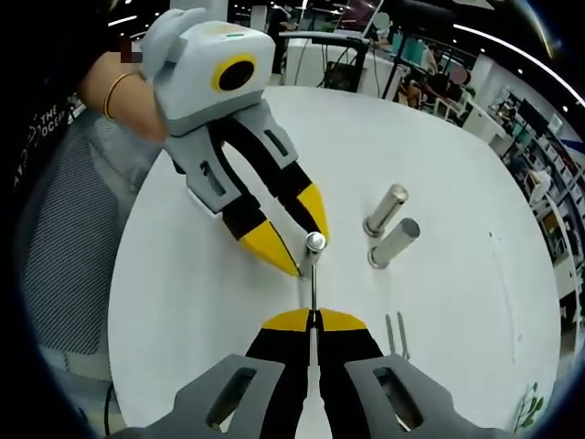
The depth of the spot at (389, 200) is 0.164 meters.
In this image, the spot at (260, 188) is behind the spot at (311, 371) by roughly 0.096 meters.
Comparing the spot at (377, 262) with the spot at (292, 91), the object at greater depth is the spot at (292, 91).
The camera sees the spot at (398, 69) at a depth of 1.245 meters.
